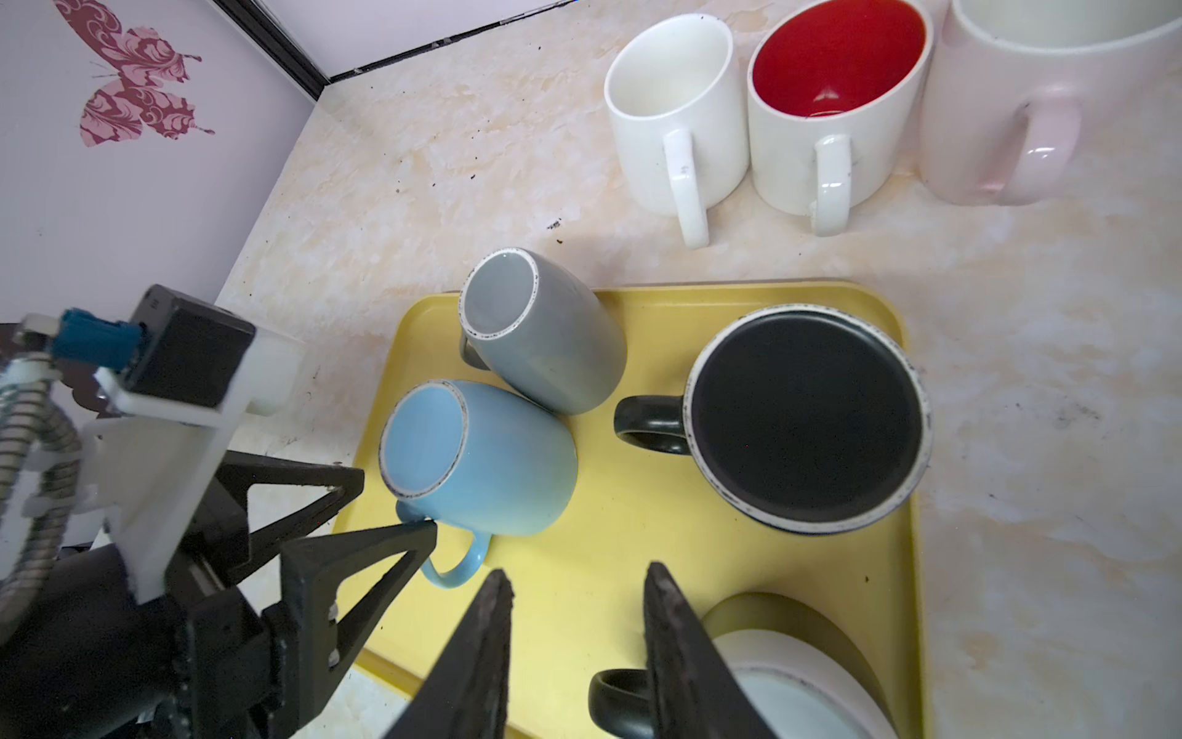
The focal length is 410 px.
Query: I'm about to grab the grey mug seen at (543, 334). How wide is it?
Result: 7.0cm
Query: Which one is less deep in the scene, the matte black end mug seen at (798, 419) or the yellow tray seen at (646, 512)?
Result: the matte black end mug
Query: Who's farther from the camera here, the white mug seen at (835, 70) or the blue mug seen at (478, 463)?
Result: the white mug
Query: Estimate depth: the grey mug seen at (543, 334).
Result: 22.2cm
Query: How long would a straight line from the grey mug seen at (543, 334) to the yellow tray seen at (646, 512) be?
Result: 12.1cm
